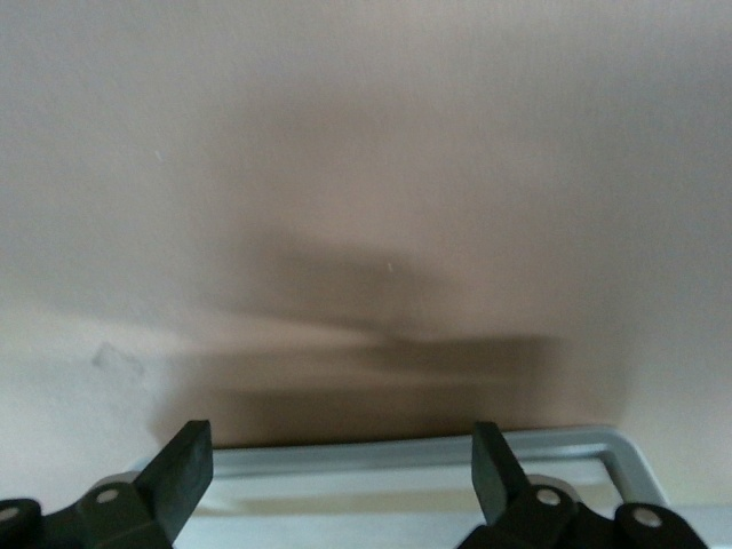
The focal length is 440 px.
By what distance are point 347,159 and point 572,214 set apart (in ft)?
0.28

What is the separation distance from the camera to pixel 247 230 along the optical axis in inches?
6.96

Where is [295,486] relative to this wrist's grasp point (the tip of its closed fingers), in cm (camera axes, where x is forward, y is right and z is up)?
(7.6, -3.0, -5.1)

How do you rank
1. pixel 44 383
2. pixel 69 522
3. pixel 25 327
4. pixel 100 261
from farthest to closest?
pixel 44 383
pixel 25 327
pixel 100 261
pixel 69 522

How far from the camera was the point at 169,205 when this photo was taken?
6.75 inches

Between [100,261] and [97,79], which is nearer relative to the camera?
[97,79]

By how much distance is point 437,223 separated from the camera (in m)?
0.17

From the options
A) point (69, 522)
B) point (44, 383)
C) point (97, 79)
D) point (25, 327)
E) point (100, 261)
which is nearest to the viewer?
point (69, 522)

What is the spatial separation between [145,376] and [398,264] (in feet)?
0.49

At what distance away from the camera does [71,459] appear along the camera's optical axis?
0.28m

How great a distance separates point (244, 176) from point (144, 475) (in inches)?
4.02

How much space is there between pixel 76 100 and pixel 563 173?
0.559 ft

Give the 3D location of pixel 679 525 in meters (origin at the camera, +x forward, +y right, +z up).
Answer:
(0.095, 0.067, -0.053)

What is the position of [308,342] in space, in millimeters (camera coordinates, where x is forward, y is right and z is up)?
(211, -29, -30)

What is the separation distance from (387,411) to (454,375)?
44mm

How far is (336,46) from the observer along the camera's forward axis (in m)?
0.14

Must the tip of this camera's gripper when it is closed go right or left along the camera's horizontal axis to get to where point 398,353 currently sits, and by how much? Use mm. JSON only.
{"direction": "right", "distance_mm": 24}

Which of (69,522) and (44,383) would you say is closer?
(69,522)

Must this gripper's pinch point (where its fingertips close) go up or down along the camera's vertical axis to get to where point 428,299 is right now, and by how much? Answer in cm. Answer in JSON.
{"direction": "up", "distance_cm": 5.4}

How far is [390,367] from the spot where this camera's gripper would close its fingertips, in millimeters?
61

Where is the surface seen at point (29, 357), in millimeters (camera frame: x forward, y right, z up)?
(228, -177, -40)

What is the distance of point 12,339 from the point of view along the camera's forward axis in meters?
0.22

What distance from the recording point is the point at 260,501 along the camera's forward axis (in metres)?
0.24

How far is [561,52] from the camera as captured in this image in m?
0.13

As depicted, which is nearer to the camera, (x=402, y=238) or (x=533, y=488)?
(x=533, y=488)

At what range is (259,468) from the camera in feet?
0.81

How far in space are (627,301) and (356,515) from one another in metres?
0.17
